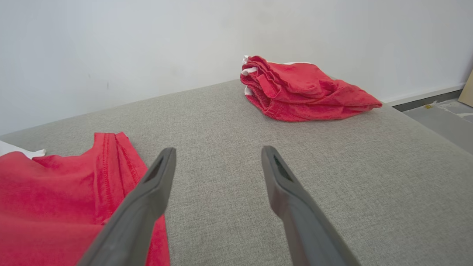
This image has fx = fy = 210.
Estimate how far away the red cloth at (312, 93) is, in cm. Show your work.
Actual size: about 18.7 cm
Edges: (245, 84), (381, 104)
Size in pixels = sqrt((381 - 245)^2 + (104 - 84)^2) = 137 px
Distance from the camera = focal length * actual size / size in pixels = 210 * 18.7 / 137 = 28.7 cm
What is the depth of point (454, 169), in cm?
19.6
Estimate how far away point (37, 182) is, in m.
0.193
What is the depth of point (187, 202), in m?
0.198
